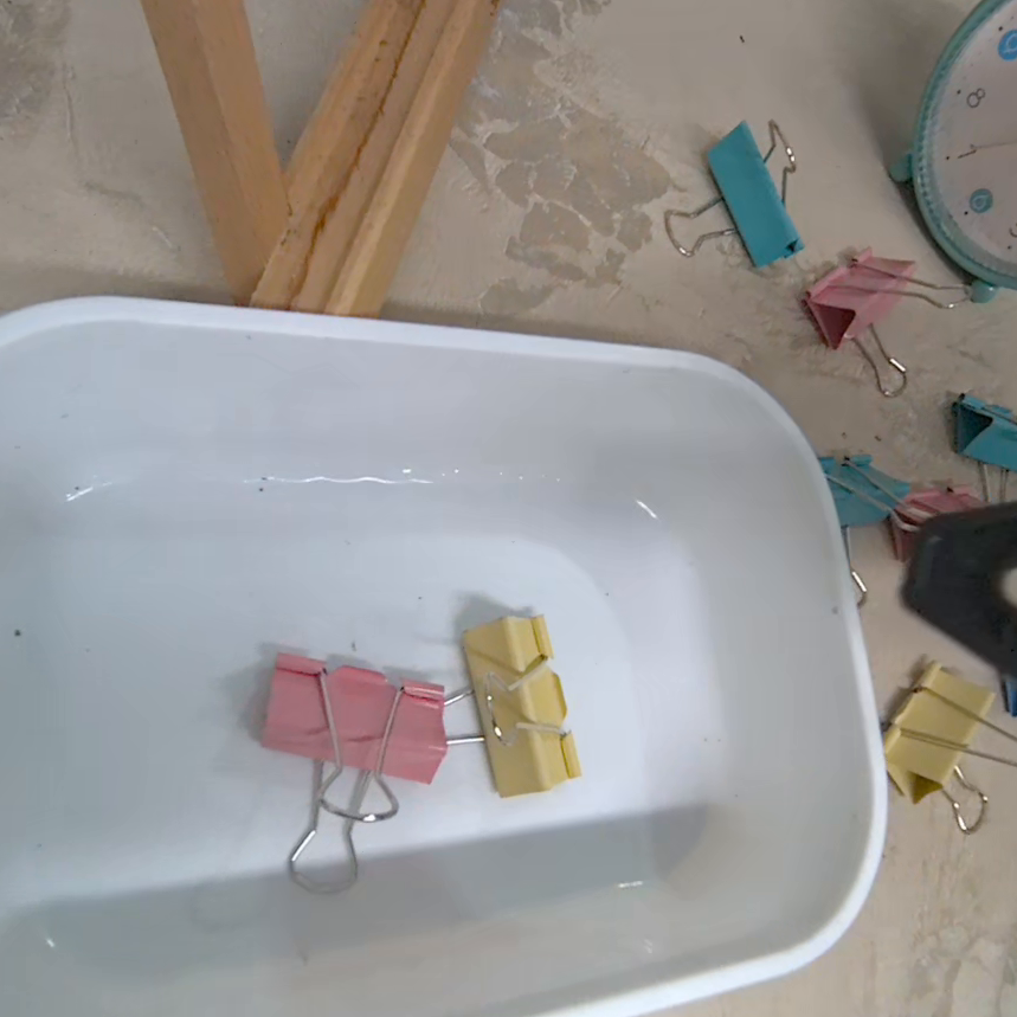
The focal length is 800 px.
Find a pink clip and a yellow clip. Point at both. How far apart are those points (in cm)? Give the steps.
Pink clip: pixel (355, 686), depth ~ 22.8 cm
Yellow clip: pixel (504, 651), depth ~ 24.3 cm
Offset across the image ~ 4.3 cm
Depth offset = 24.3 - 22.8 = 1.5 cm
Straight-line distance = sqrt(offset across the image**2 + depth offset**2) = sqrt(4.3**2 + 1.5**2) = 4.6 cm
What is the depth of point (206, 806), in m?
0.214
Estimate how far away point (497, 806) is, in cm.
24.6
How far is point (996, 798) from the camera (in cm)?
33.0
